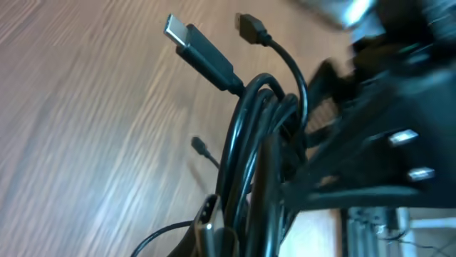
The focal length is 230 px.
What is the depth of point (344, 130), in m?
0.102
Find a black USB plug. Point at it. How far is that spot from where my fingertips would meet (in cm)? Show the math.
Where the fingertips would meet: pixel (226, 210), depth ~ 9.5 cm
Black USB plug: pixel (195, 49), depth ~ 12.4 cm
Ahead = object depth - fingertip depth = 12.4 - 9.5 = 2.9 cm
Right of the fingertips ~ -1.7 cm
Down from the fingertips ~ -7.6 cm
Total distance = sqrt(ahead**2 + right**2 + down**2) = sqrt(2.9**2 + (-1.7)**2 + (-7.6)**2) = 8.3 cm
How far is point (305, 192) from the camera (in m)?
0.119
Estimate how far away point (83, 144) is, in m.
0.316
